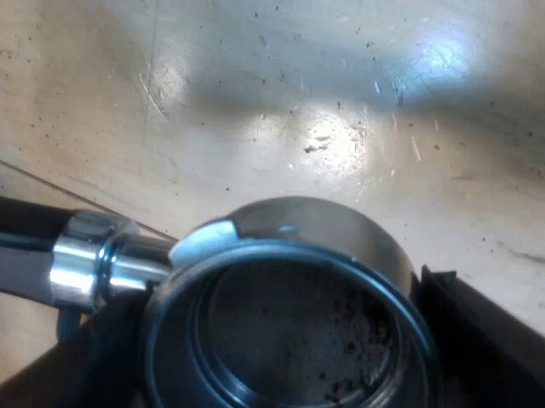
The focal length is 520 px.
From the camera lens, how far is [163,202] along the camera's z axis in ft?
1.003

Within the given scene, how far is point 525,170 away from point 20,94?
286 millimetres

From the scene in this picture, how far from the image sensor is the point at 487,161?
0.230m

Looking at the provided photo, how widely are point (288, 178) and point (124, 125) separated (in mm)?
103

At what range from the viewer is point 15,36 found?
12.15 inches

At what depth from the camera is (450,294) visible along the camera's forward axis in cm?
9.9

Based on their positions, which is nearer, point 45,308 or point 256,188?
point 256,188

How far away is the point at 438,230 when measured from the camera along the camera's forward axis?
247 mm

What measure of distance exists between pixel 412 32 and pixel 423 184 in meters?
0.068

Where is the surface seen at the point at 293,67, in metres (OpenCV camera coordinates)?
(0.006, -0.070, 0.250)

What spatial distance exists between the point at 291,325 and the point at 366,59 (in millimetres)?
150

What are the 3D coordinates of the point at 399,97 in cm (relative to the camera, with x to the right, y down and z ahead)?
(5.4, -5.2, 23.6)

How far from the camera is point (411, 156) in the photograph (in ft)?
0.794

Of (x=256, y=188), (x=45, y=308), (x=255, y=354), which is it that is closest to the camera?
(x=255, y=354)

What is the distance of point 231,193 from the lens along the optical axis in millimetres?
285

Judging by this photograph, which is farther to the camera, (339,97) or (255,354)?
(339,97)

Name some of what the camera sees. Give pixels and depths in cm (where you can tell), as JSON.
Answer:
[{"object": "basket", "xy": [299, 348], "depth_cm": 12.9}, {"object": "holder", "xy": [128, 255]}]

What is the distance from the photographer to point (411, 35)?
22.6 cm
